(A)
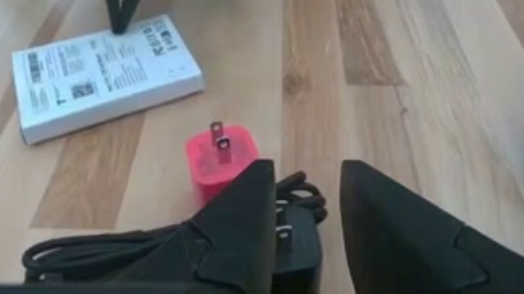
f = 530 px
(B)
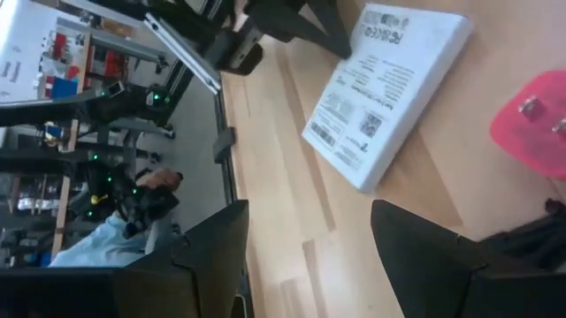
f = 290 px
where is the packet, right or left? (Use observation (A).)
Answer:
Left
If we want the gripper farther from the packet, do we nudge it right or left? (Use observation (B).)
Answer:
Left
